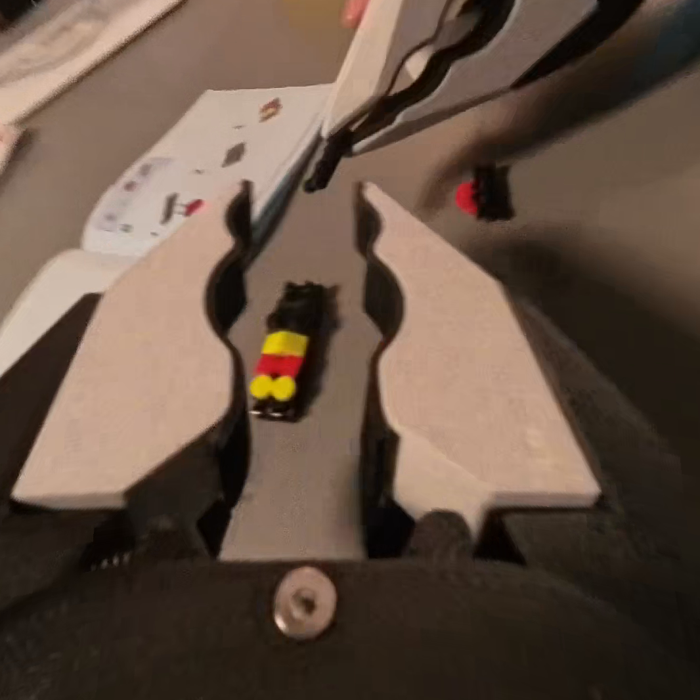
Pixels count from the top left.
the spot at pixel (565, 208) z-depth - 20 centimeters
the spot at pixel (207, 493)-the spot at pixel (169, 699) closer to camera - the spot at pixel (169, 699)
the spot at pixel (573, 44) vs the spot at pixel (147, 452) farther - the spot at pixel (573, 44)
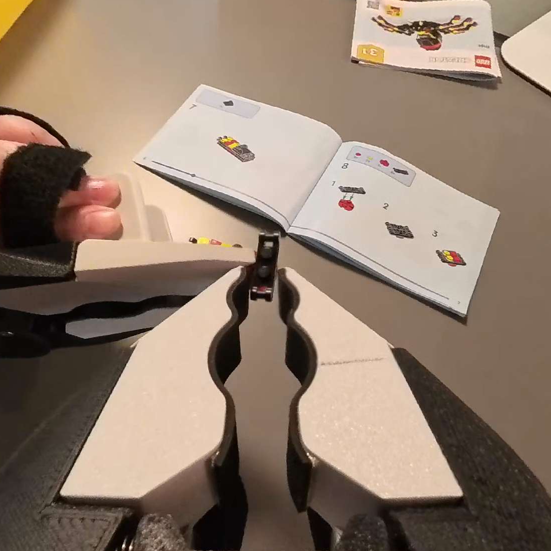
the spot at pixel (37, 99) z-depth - 34 centimeters
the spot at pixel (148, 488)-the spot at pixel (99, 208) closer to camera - the spot at pixel (148, 488)
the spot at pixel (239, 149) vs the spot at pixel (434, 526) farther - the spot at pixel (239, 149)
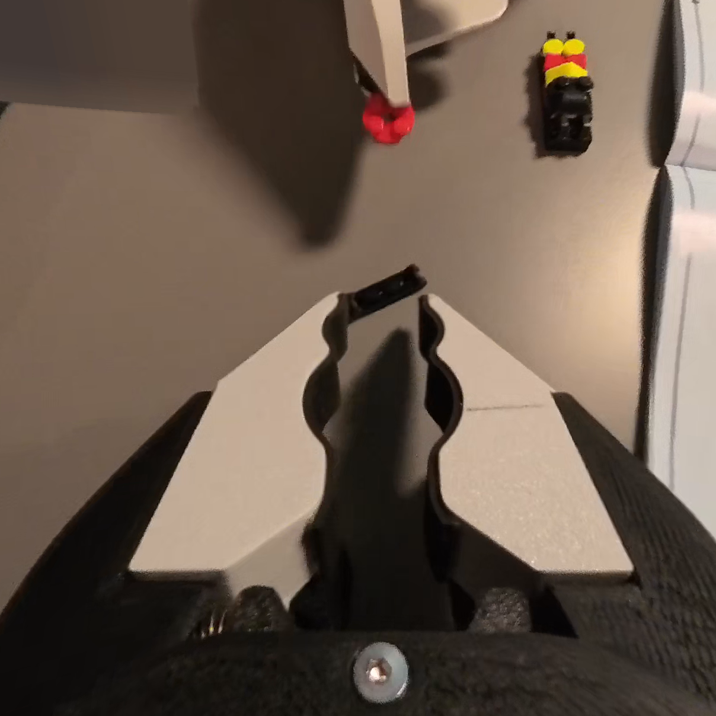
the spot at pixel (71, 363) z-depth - 17 centimeters
